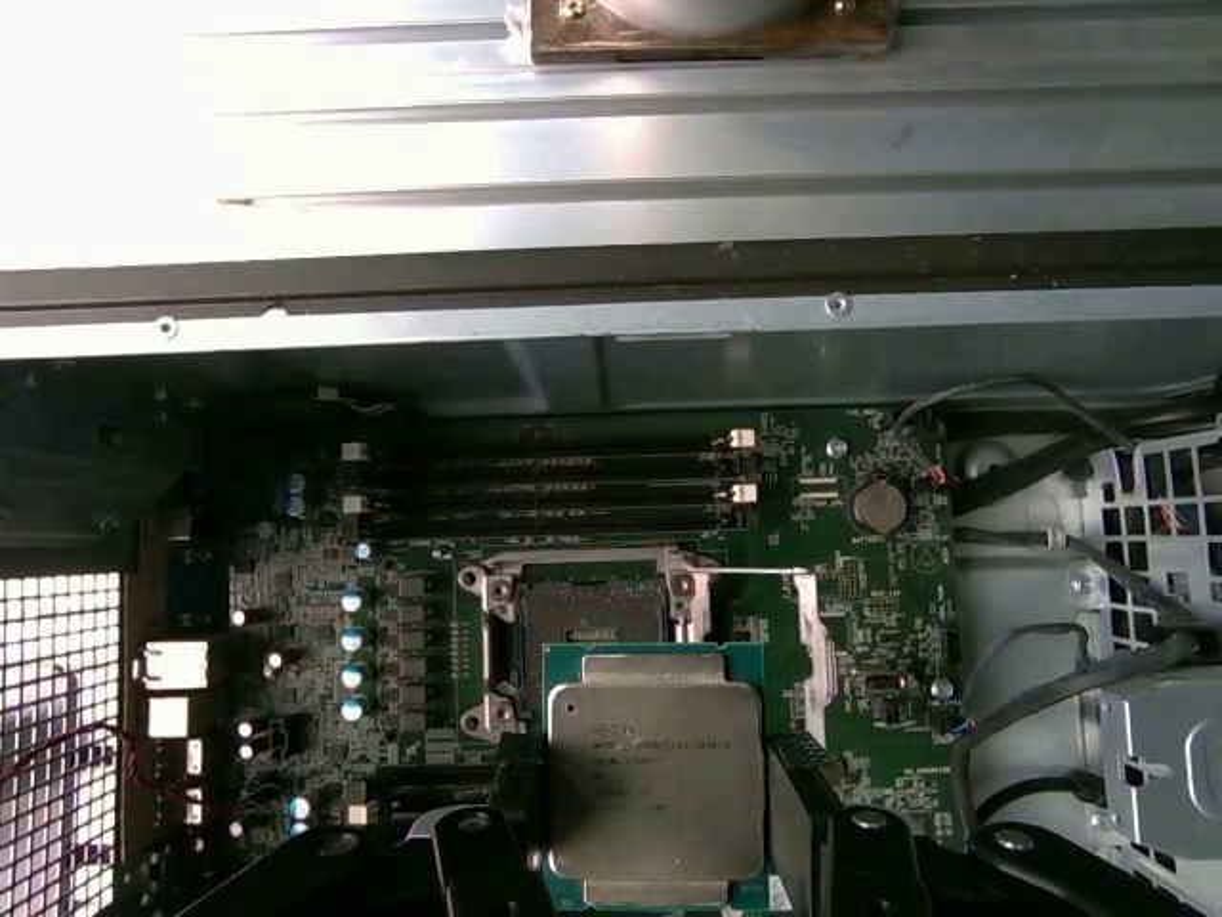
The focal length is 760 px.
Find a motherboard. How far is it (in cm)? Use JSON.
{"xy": [417, 568], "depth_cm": 29.8}
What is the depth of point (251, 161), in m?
0.33
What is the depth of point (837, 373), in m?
0.24
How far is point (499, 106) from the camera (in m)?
0.33
